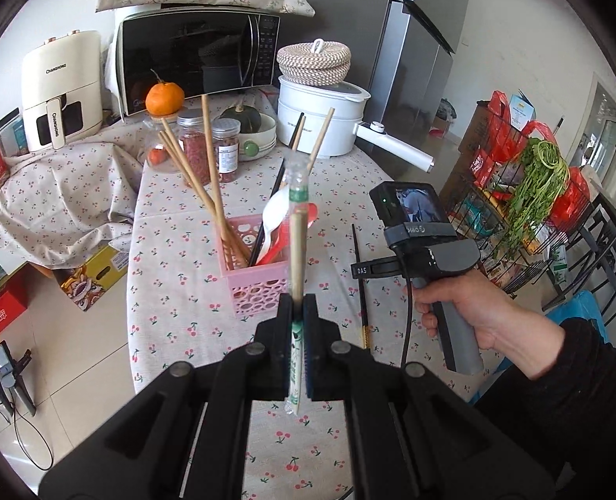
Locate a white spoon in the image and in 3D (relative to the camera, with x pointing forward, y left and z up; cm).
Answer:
[276,213], at (22.9, 3.1, 3.5)

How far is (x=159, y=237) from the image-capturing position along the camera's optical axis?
0.329 meters

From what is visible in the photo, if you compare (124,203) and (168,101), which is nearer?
(168,101)

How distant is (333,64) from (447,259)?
44.6 centimetres

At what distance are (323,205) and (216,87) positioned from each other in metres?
0.445

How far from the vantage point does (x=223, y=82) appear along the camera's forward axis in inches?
20.06

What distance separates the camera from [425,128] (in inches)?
43.44

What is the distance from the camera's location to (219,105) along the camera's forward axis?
58.0 cm

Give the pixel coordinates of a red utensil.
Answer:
[279, 245]

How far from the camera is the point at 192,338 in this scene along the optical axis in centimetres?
24.9

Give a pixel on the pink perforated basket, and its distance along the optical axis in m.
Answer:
(255, 286), 0.240 m

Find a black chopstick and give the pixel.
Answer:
(281,172)

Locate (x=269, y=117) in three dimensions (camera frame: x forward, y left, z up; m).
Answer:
(0.522, 0.091, 0.323)

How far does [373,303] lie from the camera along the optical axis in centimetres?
32.8

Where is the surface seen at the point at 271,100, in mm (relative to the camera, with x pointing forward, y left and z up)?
(729, 126, 530)

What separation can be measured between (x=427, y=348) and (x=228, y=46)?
30.26 inches

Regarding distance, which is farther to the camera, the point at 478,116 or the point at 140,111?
the point at 478,116

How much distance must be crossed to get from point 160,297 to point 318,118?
1.538ft

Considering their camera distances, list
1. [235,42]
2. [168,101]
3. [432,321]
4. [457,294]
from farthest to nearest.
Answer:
[235,42] → [168,101] → [432,321] → [457,294]

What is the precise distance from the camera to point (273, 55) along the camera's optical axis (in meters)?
0.538

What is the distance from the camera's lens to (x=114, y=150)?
390mm
